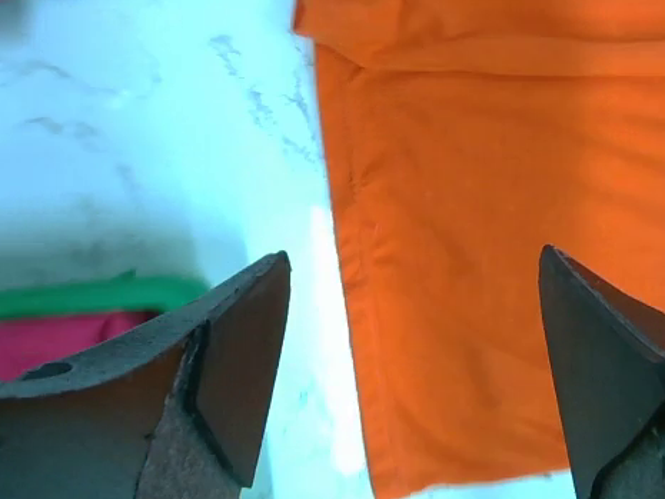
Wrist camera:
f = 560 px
How far in the gripper's pointing direction does the cloth at pixel (5, 349) lie beyond the fingertips in inches?
0.6 inches

how far left-right is the cloth at pixel (5, 349) relative to the hand
a) right: 6.5 inches b) left: 6.5 inches
b) left: 6.5 inches

If the gripper moves 3.5 inches in the direction it points, is it still short of the orange fabric at pixel (608, 70), or not?
a) Yes b) No
a) Yes

What direction, left or right, puts the gripper in line with the orange fabric at pixel (608, 70)?
a) right b) left
a) right

